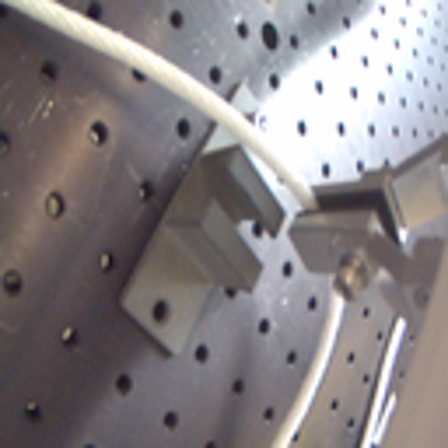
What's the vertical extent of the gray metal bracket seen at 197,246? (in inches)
1.1 inches
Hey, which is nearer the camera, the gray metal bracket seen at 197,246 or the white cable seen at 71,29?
the white cable
